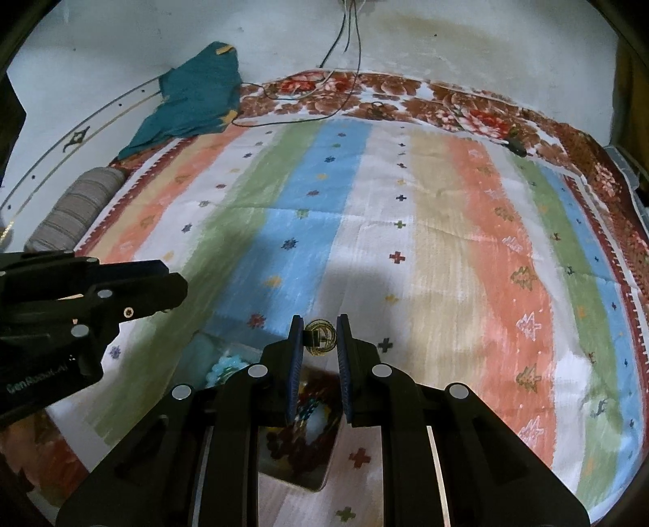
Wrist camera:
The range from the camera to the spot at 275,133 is 22 in.
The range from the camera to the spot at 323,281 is 11 in.
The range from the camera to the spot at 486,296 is 10 in.
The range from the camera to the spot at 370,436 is 7 in.
